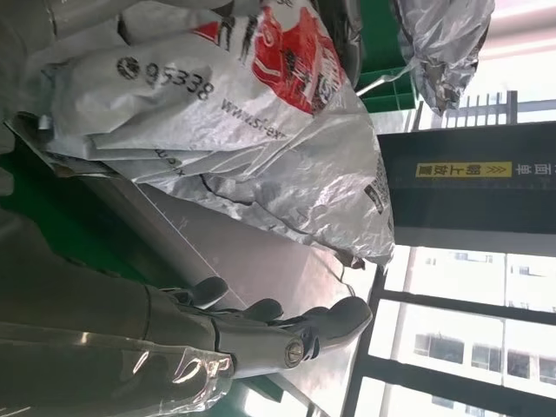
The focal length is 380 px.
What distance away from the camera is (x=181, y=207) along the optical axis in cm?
25.0

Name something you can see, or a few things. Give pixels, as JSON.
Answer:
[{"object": "bag", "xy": [249, 112]}]

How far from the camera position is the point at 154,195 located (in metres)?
0.23

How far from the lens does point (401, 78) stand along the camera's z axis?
51.8cm

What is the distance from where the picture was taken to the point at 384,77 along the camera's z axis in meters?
0.51

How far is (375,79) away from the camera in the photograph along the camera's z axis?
0.52 metres
